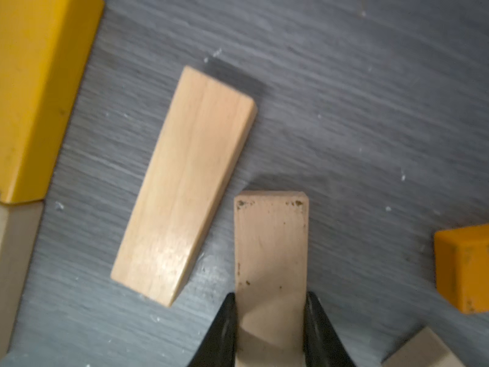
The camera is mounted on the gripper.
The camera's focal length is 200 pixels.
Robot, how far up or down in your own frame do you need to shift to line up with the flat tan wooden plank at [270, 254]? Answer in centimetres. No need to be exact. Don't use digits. Up by three centimetres
